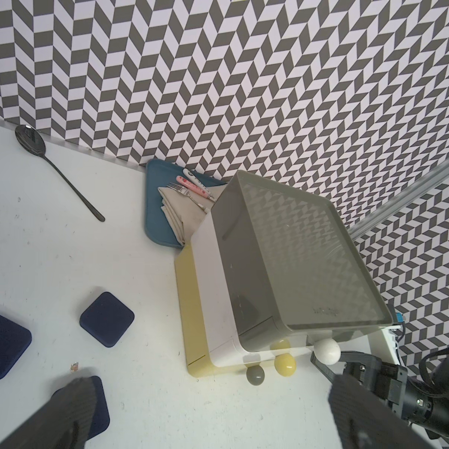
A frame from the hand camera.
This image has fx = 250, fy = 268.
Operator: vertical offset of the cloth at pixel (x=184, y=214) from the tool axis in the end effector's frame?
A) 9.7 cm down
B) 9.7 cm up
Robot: A
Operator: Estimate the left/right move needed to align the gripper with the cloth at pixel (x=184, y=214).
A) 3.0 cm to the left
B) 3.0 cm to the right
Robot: A
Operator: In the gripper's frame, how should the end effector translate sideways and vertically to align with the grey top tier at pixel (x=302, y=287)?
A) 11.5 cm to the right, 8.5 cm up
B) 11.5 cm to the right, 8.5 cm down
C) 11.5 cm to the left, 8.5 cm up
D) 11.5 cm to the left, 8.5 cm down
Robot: B
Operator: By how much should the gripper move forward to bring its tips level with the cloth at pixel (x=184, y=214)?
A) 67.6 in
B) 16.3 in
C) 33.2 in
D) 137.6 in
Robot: B
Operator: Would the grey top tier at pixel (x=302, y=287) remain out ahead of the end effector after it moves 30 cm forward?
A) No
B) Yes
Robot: A
